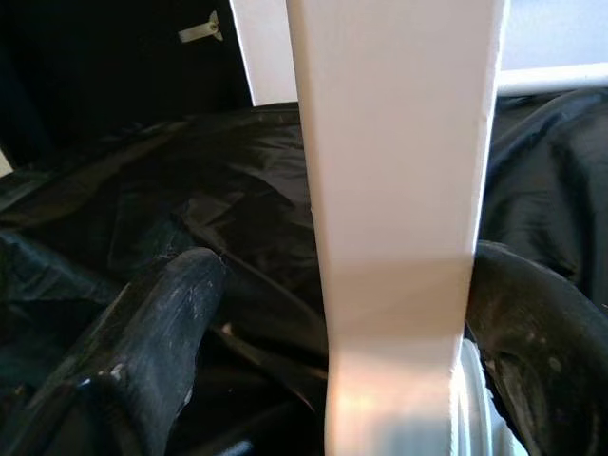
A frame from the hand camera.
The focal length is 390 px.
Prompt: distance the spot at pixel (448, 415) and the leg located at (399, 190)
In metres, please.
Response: 0.063 m.

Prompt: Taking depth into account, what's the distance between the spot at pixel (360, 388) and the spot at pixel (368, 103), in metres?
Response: 0.073 m.

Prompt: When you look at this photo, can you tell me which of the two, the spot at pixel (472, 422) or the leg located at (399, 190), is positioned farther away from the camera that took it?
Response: The spot at pixel (472, 422).

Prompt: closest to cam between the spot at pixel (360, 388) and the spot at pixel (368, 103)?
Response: The spot at pixel (368, 103).

